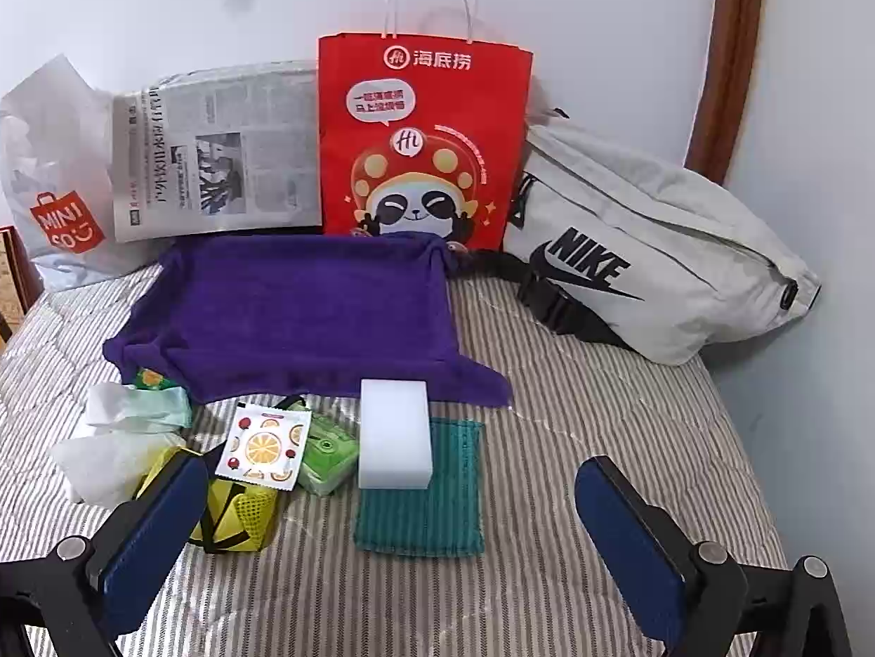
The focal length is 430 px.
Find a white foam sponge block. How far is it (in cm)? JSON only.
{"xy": [395, 435], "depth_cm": 30.1}
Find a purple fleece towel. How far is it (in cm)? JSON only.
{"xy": [300, 319], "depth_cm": 45.4}
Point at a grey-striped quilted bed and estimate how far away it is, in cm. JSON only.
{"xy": [595, 417], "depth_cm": 37.2}
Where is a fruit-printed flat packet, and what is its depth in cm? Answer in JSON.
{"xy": [265, 445], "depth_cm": 30.3}
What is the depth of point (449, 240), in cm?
52.7
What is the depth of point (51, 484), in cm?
29.2
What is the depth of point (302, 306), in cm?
46.9
